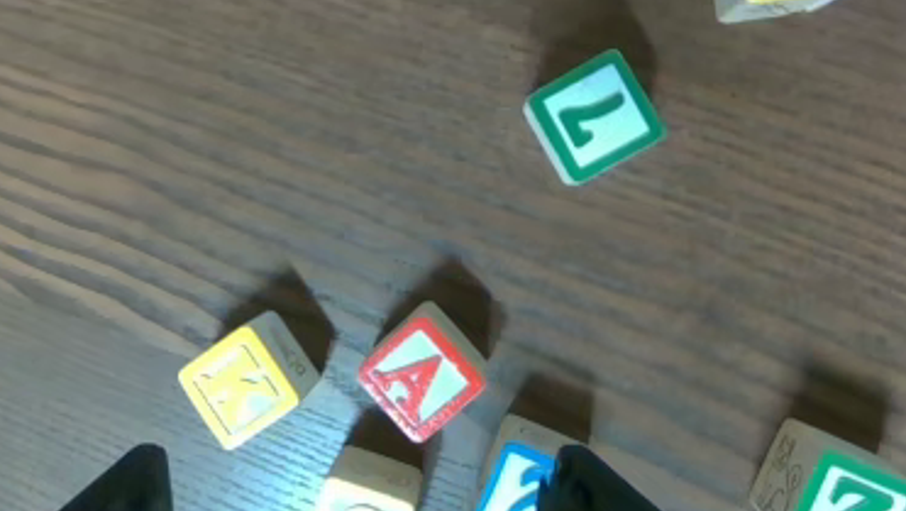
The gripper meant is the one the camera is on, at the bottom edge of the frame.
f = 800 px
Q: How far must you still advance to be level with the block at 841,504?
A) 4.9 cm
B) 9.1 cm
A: B) 9.1 cm
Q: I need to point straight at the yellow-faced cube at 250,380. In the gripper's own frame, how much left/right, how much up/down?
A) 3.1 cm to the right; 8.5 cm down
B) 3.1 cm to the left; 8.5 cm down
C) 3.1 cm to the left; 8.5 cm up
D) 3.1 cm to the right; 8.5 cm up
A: B) 3.1 cm to the left; 8.5 cm down
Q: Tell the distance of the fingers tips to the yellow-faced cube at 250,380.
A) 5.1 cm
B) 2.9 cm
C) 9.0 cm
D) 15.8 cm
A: D) 15.8 cm
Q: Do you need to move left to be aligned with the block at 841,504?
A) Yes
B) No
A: B) No
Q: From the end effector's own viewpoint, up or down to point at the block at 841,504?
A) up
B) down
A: B) down
